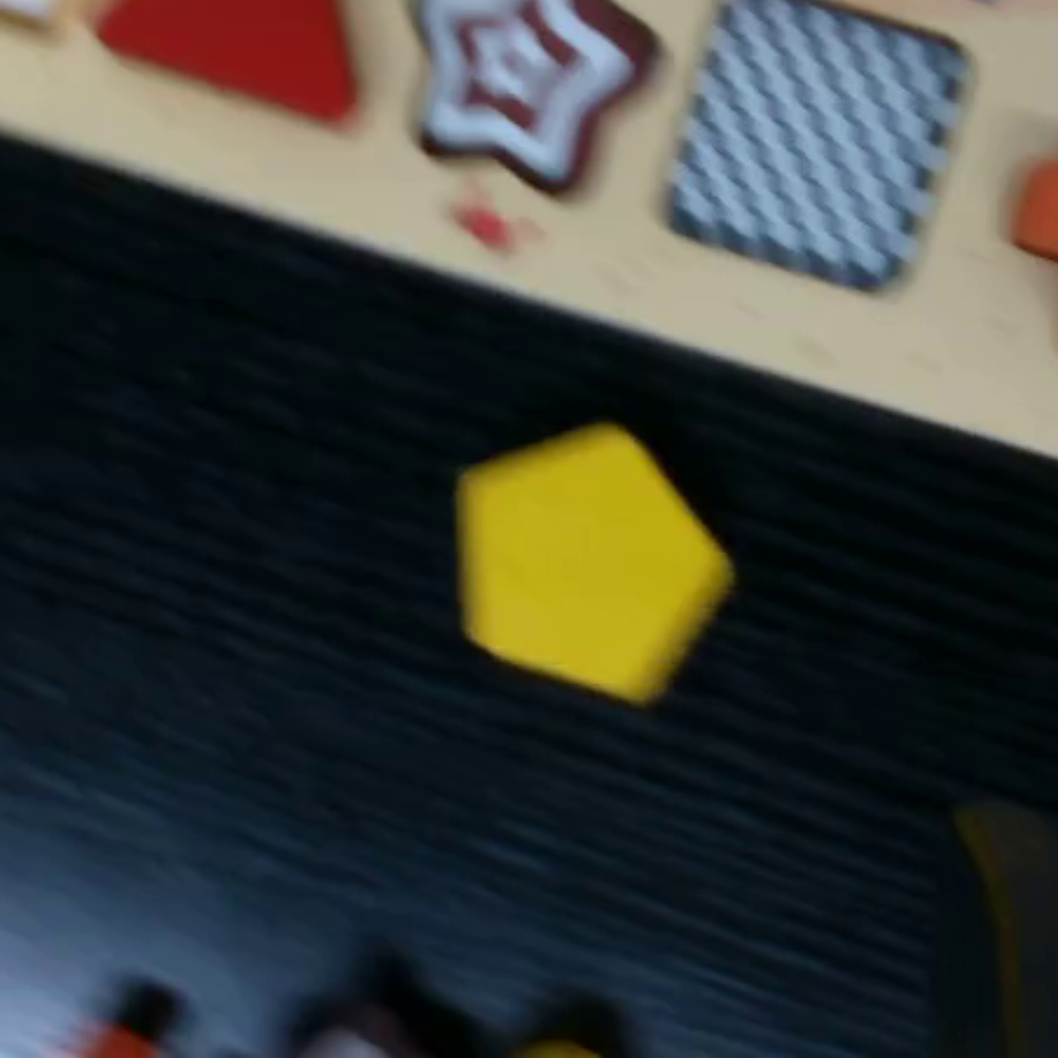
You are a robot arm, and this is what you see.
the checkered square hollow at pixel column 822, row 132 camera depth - 18.8 cm
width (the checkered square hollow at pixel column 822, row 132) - 3.4 cm
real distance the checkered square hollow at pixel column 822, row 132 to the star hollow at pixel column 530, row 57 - 4.0 cm
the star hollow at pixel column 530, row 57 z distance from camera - 18.9 cm
